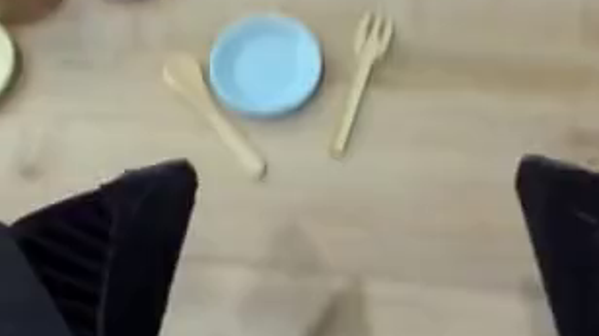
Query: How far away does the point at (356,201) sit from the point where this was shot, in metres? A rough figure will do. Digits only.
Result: 0.47
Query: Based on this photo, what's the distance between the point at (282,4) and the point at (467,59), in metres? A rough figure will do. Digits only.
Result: 0.14
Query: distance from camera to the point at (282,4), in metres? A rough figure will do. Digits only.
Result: 0.53
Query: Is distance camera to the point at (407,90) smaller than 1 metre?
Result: yes
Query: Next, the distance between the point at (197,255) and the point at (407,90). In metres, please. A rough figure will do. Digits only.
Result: 0.18
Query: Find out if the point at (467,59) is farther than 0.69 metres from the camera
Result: no
